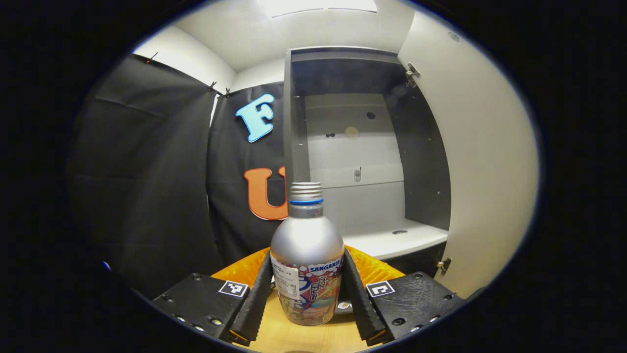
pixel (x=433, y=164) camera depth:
0.317 m
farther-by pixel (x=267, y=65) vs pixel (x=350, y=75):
0.796 m
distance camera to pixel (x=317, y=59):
0.309 m
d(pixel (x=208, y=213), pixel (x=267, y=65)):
1.653 m
